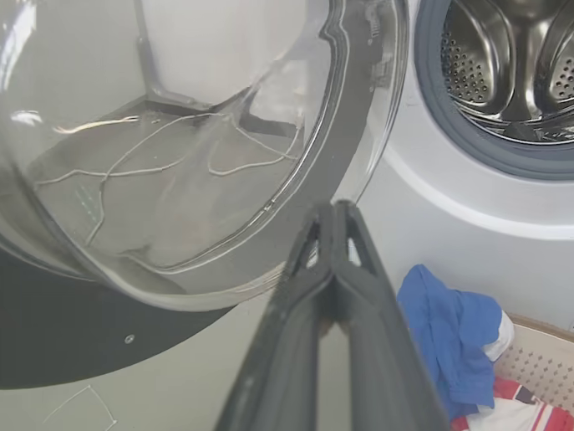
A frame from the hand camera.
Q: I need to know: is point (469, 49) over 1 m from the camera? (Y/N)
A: N
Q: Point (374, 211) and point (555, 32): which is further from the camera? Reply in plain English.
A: Given point (374, 211) and point (555, 32), the farther one from the lens is point (555, 32).
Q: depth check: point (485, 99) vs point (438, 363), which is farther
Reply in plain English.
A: Of point (485, 99) and point (438, 363), the more distant from the viewpoint is point (485, 99).
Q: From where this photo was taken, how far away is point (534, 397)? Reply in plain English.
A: The distance between the camera and point (534, 397) comes out to 0.497 m.
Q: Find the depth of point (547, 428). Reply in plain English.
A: Looking through the camera, point (547, 428) is about 0.447 m away.
